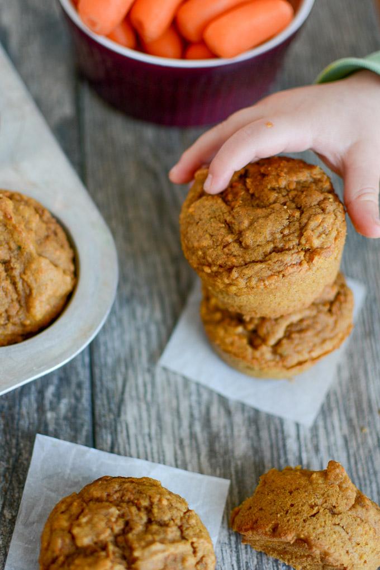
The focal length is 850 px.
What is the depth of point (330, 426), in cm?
41.1
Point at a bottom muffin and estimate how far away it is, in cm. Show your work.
Position in the image: (280, 334)
Endpoints: (212, 344), (351, 322)
Size in the image = √((351 − 212)² + (344 − 322)²) = 141 px
Actual size ≈ 6.6 cm
Depth = focal length × actual size / size in the image = 850 × 6.6 / 141 = 39.8 cm
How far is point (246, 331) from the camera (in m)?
0.401
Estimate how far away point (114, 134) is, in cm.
47.3
